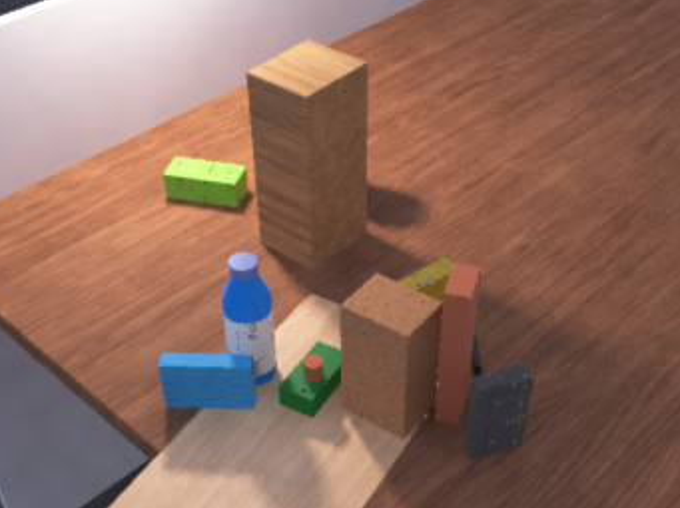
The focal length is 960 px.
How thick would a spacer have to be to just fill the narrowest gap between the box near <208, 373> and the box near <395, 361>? 0.094 metres.
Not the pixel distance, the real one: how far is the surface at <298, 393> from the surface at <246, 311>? 0.104 metres.
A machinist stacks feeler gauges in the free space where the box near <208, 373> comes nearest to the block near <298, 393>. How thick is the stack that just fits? 0.026 metres.
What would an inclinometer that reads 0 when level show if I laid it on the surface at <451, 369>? 90 degrees.
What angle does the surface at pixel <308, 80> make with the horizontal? 1 degree.
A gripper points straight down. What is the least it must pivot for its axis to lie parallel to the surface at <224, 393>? 0 degrees.
